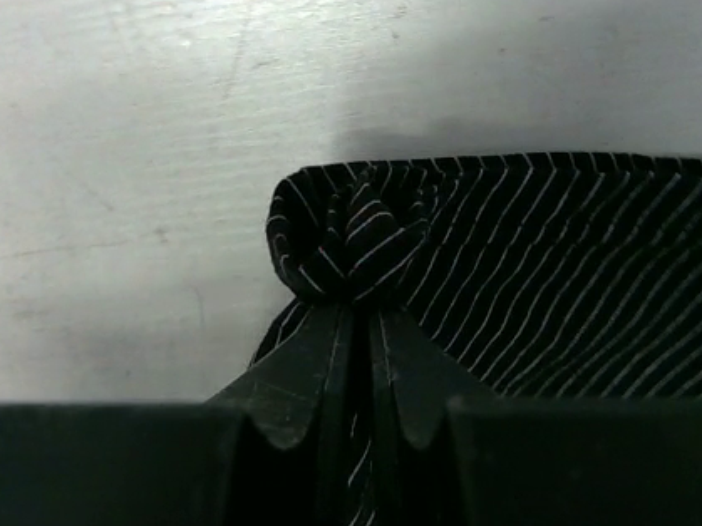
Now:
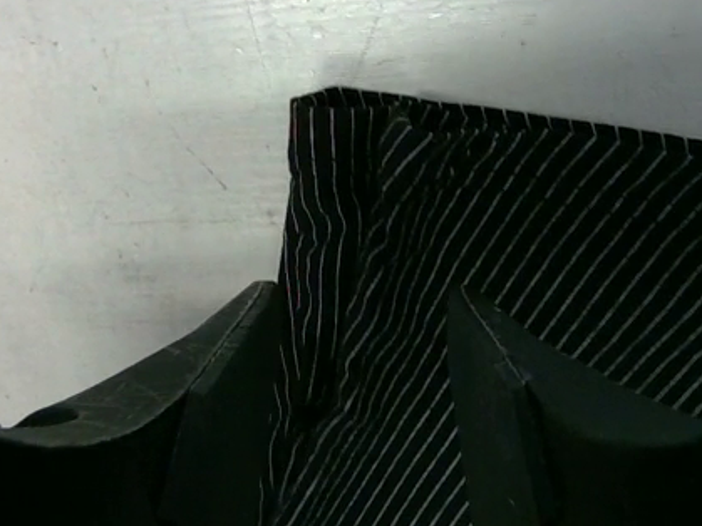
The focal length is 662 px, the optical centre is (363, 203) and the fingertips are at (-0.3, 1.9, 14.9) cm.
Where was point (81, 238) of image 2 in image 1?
out of view
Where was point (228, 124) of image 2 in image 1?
[107, 142]
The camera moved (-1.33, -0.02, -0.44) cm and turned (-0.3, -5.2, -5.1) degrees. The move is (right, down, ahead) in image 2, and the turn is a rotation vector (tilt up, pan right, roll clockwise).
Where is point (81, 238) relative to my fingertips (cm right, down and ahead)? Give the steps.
In image 1: out of view, so can't triangulate
Depth: about 22.0 cm
Right of the camera = (x - centre x) * depth / focal length = (81 - 363) * 22.0 / 662 = -9.4 cm
Down from the camera = (y - centre y) * depth / focal length = (238 - 203) * 22.0 / 662 = 1.2 cm
Offset = (right, down, depth) - fingertips = (-9.4, 1.2, 22.0) - (-0.3, 1.9, 14.9) = (-9.1, -0.7, 7.1) cm
Would the fingertips close on that exact spot? no
